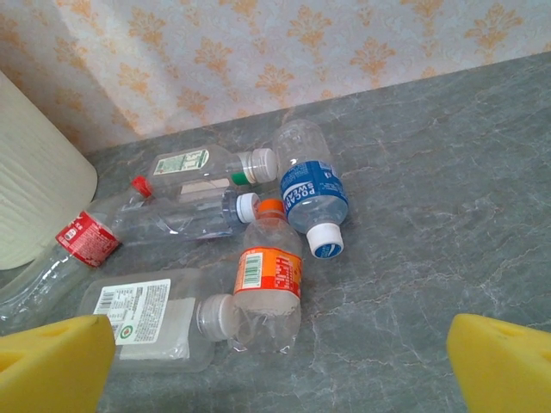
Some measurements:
Making a two-panel strip of the red-label bottle at (87, 240) and the orange-label bottle at (269, 285) arranged as they are in the photo, which panel goes on the left, the red-label bottle at (87, 240) or the orange-label bottle at (269, 285)?
the red-label bottle
Is it accurate to tell a viewer of this photo that the blue-label bottle at (314, 194) sits on the left side of the red-label bottle at (87, 240)?
no
Using a heat-style depth colormap where near is light and far is dark, would the orange-label bottle at (269, 285) or the red-label bottle at (87, 240) be the lighter patch? Answer the red-label bottle at (87, 240) or the orange-label bottle at (269, 285).
the orange-label bottle
Which side of the blue-label bottle at (314, 194), right or left from the camera's view, can a gripper come in from sideways with no risk of bumping the white-label bottle at (142, 314)?
right
Starting at the white-label bottle at (142, 314) and applying the offset to the orange-label bottle at (269, 285) twice, on which side of the orange-label bottle at (269, 285) do you land, left or right?
right
